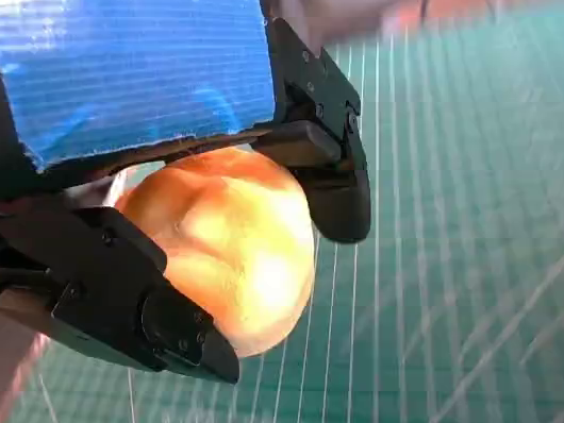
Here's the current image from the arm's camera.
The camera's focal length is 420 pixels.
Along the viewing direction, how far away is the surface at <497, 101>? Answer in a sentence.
The distance from the camera to the surface at <497, 101> is 23.9 cm.
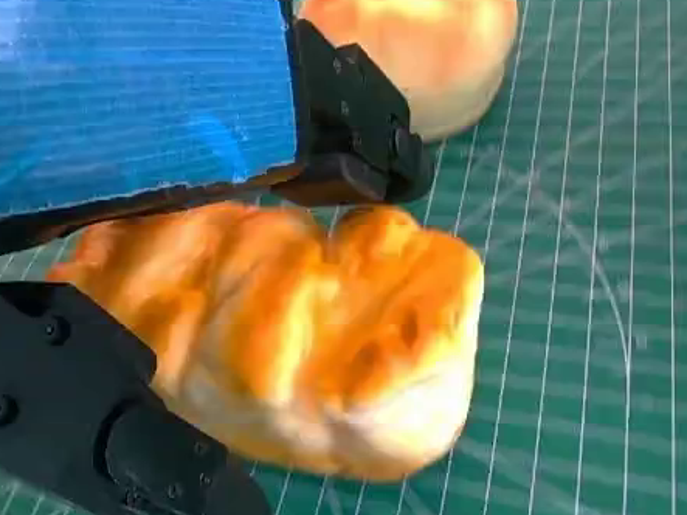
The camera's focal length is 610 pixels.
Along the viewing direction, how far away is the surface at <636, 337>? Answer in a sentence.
The distance from the camera to the surface at <636, 337> is 15.7 cm.
